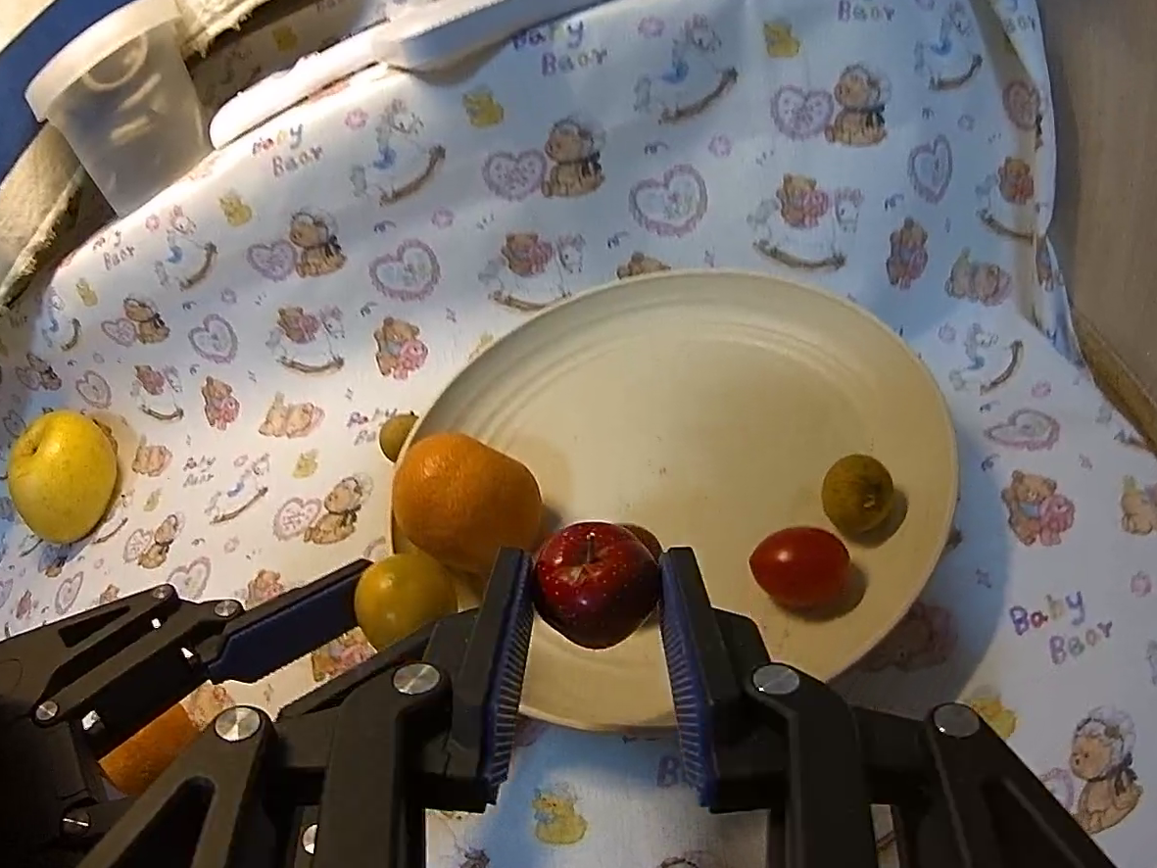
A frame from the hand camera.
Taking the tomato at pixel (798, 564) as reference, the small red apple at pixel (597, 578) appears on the left side in the photo.
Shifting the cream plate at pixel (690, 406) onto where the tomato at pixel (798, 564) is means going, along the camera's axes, 20 mm right, 44 mm down and 75 mm back.
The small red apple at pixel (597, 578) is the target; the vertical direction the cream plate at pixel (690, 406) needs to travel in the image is down.
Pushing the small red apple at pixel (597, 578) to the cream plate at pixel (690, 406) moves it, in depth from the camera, farther
